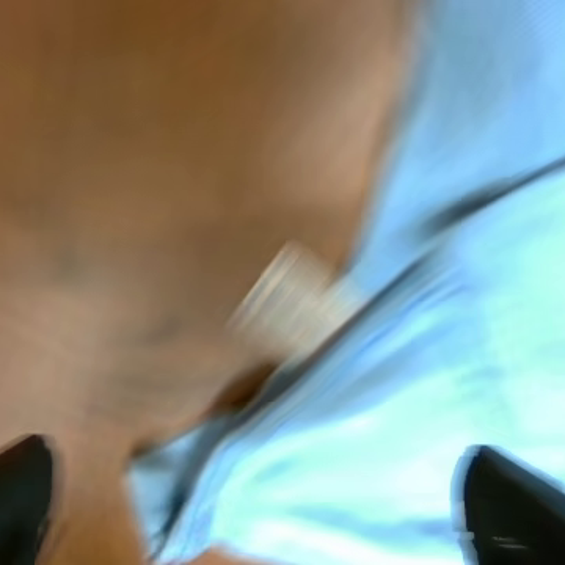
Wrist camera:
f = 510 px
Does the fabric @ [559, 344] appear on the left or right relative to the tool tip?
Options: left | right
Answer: right
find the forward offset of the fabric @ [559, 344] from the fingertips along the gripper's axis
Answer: 3 inches
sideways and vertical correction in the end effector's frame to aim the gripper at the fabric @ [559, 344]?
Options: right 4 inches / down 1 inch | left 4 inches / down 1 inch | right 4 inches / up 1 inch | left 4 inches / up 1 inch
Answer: right 4 inches / down 1 inch
